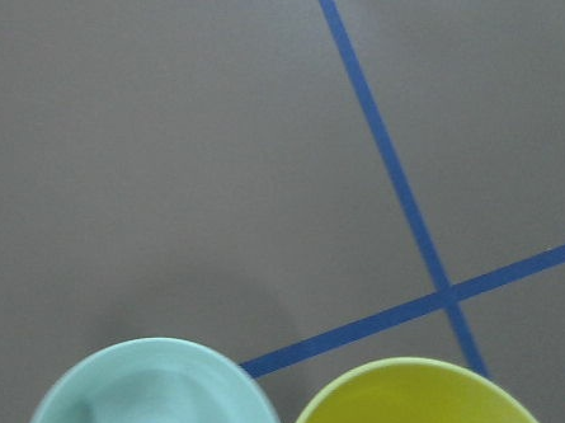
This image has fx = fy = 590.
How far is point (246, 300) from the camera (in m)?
0.332
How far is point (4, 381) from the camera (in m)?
0.304
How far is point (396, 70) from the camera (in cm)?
37.9
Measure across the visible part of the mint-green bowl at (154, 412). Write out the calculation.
True span ~ 10.8 cm
Edges: (36, 412), (274, 412)
Span in the image = 274 - 36 = 238 px
